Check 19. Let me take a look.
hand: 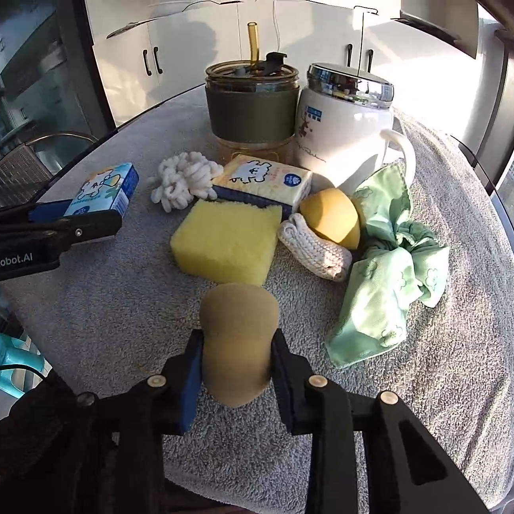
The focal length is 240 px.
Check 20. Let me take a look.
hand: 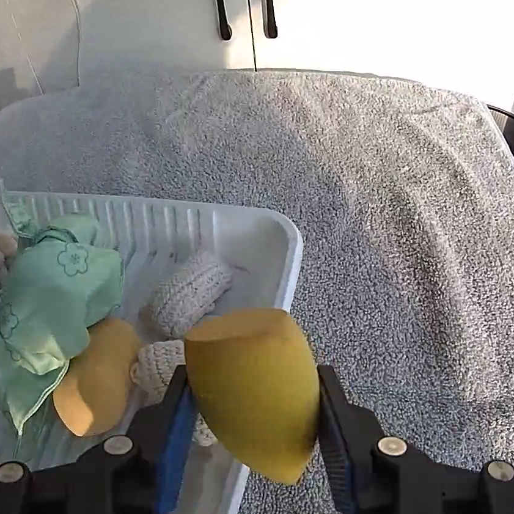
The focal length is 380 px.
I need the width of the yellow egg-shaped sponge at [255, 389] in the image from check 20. around 3.4 cm
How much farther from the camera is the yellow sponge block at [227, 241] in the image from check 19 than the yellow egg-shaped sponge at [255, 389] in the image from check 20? 6.1 cm
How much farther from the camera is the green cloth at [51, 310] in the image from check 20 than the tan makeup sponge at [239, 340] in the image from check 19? 3.3 cm
